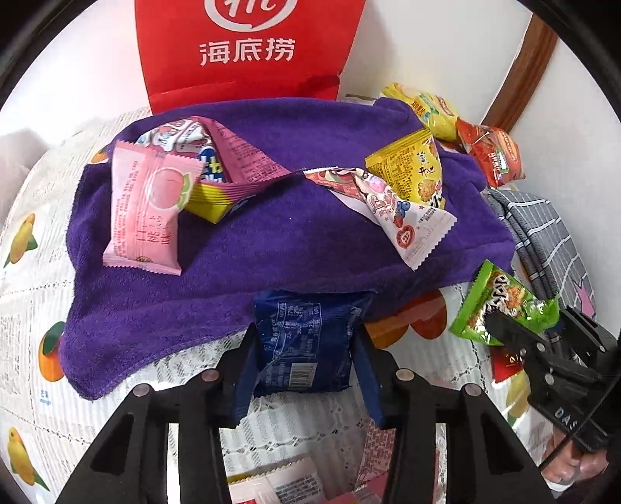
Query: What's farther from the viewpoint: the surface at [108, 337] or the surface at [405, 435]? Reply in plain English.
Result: Looks like the surface at [108, 337].
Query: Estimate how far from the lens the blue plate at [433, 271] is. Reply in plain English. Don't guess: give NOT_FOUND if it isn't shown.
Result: NOT_FOUND
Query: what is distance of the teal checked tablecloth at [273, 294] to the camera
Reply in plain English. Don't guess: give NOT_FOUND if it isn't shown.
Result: NOT_FOUND
